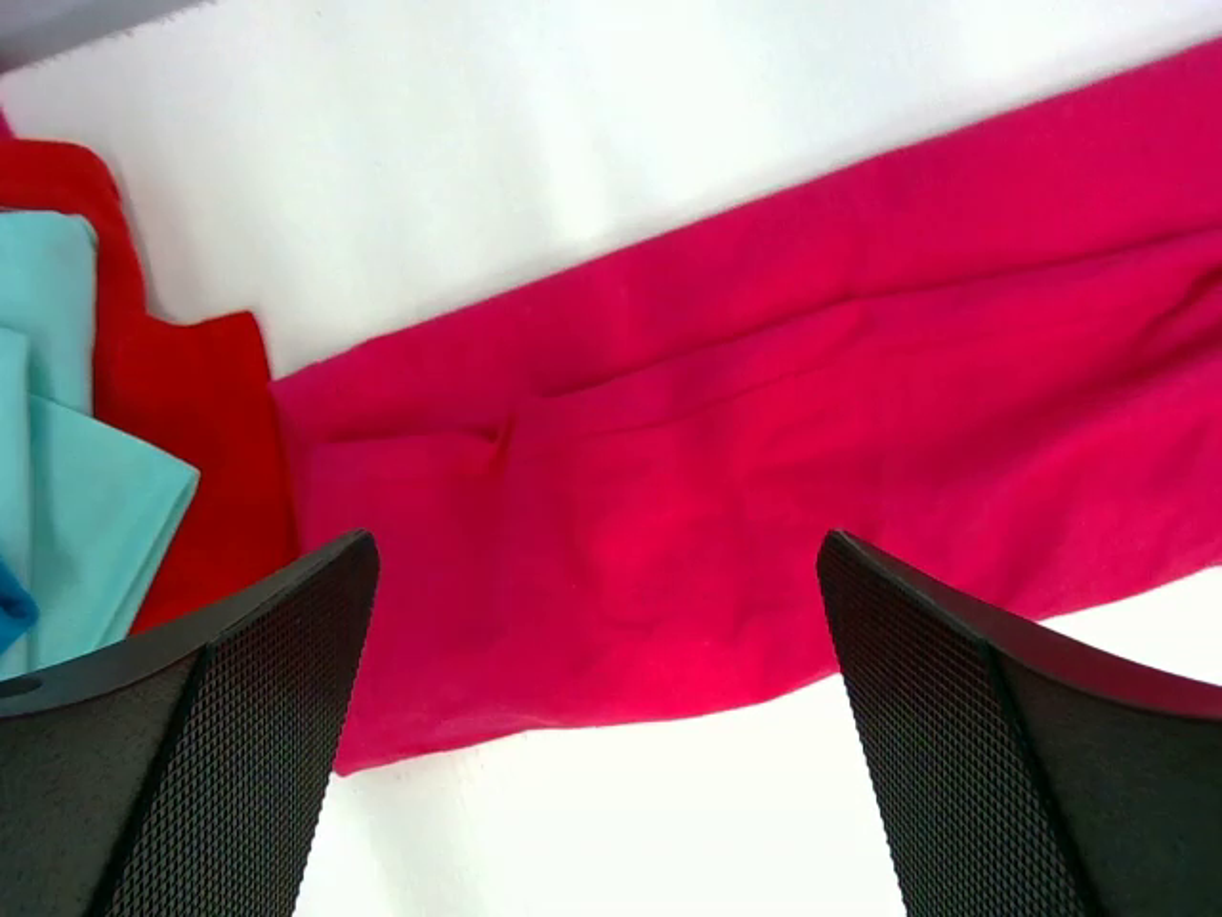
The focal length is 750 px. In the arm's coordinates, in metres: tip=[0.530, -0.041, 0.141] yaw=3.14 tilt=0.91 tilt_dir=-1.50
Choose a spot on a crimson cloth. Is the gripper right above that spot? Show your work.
Crimson cloth: pixel (944, 348)
Spot straight below the gripper: (626, 524)
Error right in the image: about 0.108 m
Error up in the image: about 0.059 m
Image right, in the arm's axes = (cos(yaw), sin(yaw)) = (cos(3.14), sin(3.14)) = (-1.000, 0.002)
Image up, in the arm's axes = (-sin(yaw), cos(yaw)) = (-0.002, -1.000)
Move = error right * image right + error up * image up = 0.108 * (-1.000, 0.002) + 0.059 * (-0.002, -1.000) = (-0.108, -0.059) m
Goal = tip + move = (0.530, -0.041) + (-0.108, -0.059) = (0.422, -0.100) m
Length of the move = sqrt((-0.108)^2 + (-0.059)^2) = 0.123 m
Lined up (within 0.02 m)? 0.123 >= 0.02, so no
